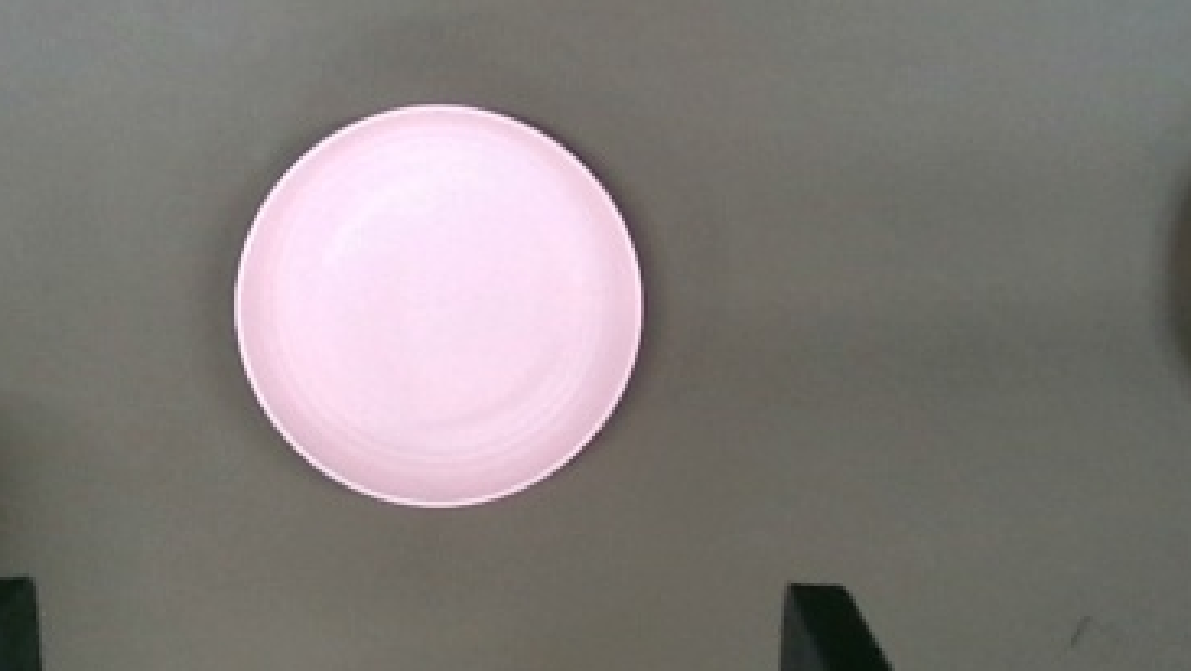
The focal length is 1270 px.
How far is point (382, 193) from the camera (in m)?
0.64
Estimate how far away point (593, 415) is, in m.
0.64
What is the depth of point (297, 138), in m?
0.64
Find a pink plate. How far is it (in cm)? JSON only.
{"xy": [437, 301], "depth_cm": 64.5}
